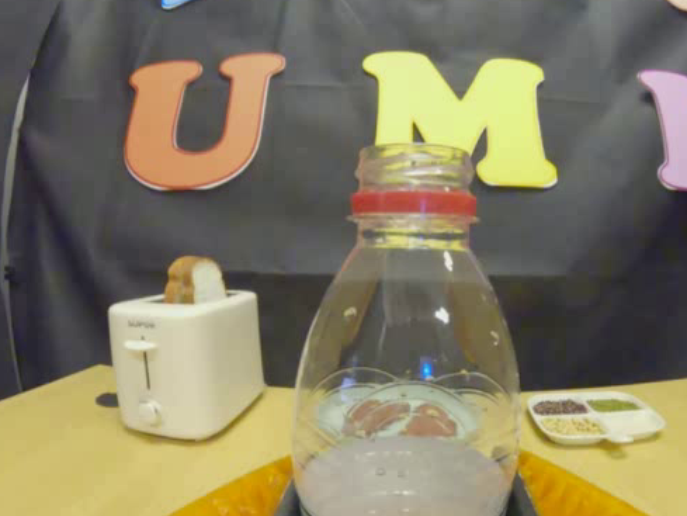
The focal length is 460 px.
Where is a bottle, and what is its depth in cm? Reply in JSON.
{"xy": [408, 363], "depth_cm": 9.7}
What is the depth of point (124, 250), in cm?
70.8
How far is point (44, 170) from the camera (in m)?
0.68
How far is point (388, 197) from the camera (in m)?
0.10
